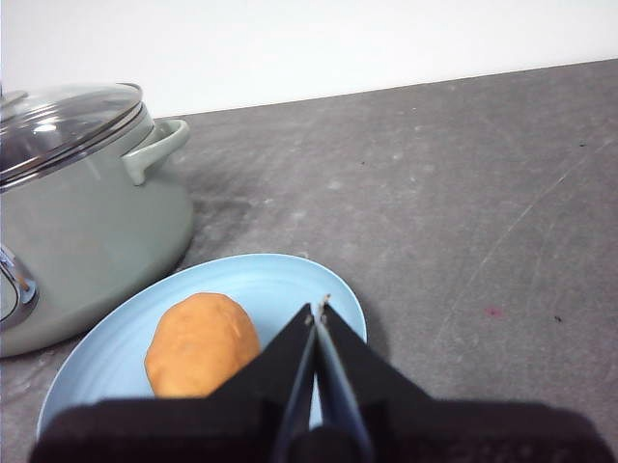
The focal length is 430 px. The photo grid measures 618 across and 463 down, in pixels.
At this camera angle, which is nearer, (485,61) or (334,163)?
(334,163)

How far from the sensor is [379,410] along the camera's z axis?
63 millimetres

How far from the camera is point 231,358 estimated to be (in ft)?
0.744

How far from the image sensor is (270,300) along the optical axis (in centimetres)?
33.0

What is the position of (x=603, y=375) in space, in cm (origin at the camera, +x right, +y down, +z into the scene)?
(15.1, 7.7, 23.0)

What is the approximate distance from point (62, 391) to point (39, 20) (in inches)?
31.78

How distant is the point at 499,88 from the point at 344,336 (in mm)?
609

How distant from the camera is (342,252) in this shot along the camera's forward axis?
0.373 m

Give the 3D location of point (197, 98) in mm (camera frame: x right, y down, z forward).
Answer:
(-231, -254, 844)

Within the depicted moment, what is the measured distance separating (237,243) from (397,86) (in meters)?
0.453

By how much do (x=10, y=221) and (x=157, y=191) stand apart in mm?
104

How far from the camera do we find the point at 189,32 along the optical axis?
0.760m

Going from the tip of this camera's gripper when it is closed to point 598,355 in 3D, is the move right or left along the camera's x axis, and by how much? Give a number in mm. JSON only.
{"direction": "right", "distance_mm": 155}

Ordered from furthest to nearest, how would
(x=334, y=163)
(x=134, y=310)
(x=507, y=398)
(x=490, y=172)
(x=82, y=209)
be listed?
(x=334, y=163) > (x=490, y=172) > (x=134, y=310) > (x=82, y=209) > (x=507, y=398)

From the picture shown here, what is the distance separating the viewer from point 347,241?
0.383 metres

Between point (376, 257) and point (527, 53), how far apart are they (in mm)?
484

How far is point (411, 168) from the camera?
471 millimetres

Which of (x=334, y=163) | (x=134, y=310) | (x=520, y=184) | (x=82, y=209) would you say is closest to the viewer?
(x=82, y=209)

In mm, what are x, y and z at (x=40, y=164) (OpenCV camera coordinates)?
(-178, -42, 281)

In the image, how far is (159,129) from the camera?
368 mm

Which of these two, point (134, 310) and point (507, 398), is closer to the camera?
point (507, 398)

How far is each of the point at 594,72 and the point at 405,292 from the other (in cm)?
48.4

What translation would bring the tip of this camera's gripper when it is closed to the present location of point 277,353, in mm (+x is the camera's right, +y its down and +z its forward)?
(-9, 1, -38)

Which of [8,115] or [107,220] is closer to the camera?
[107,220]

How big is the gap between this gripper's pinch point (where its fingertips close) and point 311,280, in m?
0.191

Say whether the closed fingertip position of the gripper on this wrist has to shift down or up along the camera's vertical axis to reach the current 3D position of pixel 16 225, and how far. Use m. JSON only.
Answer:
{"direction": "up", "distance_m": 0.029}

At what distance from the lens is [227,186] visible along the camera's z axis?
53.7 centimetres
